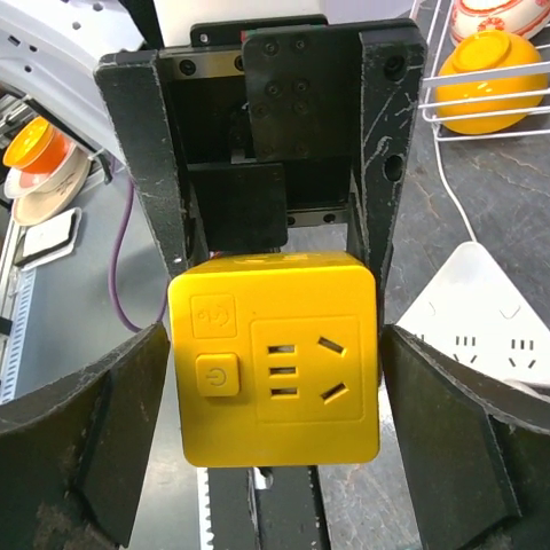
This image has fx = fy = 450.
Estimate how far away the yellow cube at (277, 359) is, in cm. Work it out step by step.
Actual size ≈ 5.7 cm
Opposite edges: (176, 364), (376, 355)
Apparent size = √((376 − 176)² + (364 − 355)²) = 200 px
Depth = focal length × actual size ÷ apparent size = 450 × 5.7 ÷ 200 = 12.8 cm
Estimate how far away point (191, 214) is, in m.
0.171
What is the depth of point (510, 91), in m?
0.417
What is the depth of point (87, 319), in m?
0.679
